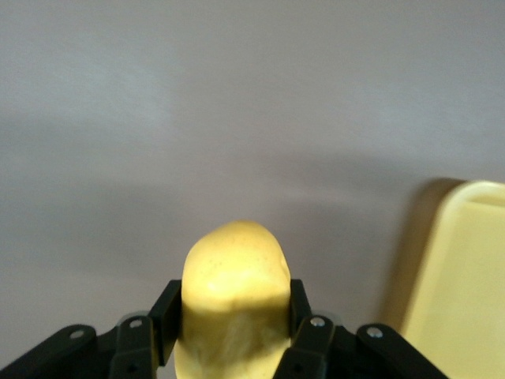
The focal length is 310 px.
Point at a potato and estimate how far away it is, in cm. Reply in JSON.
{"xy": [233, 280], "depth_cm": 12.0}
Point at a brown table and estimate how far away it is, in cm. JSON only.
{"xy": [197, 118], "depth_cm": 27.7}
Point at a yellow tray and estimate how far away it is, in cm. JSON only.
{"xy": [461, 276], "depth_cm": 30.3}
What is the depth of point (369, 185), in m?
0.290
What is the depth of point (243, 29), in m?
0.263
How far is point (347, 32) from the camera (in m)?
0.264
